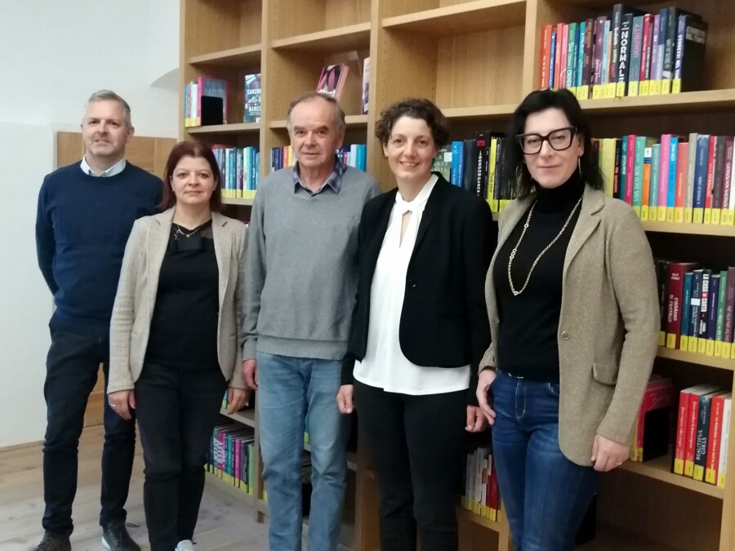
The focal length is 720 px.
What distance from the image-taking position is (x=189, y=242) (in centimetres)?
228

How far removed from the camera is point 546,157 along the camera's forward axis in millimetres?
1700

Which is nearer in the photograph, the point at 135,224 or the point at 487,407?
the point at 487,407

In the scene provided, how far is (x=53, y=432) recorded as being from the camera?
2.54 m

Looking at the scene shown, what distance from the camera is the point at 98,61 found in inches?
164

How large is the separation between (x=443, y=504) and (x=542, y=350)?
0.59 m

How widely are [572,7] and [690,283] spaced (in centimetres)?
90

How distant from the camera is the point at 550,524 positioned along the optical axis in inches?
66.4

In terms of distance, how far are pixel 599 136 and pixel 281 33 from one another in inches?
56.9

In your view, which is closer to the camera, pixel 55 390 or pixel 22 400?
pixel 55 390

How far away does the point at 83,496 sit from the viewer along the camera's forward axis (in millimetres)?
3236

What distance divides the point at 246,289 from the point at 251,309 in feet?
0.23

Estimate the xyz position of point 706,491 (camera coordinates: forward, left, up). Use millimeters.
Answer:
(1818, -858, -545)

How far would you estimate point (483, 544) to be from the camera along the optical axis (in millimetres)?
2646

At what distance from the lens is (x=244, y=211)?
3607 millimetres

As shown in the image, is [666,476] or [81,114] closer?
[666,476]

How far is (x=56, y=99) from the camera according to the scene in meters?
4.04

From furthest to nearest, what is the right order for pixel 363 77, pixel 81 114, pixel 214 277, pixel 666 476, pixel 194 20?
pixel 81 114, pixel 194 20, pixel 363 77, pixel 214 277, pixel 666 476

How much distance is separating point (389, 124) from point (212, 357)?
36.7 inches

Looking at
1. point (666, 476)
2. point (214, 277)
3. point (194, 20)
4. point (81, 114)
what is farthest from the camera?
point (81, 114)

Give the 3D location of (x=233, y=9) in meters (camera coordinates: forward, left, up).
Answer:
(3.62, 0.67, 1.34)

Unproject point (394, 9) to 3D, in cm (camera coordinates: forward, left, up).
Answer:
(254, -10, 94)

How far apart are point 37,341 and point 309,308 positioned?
8.14 feet
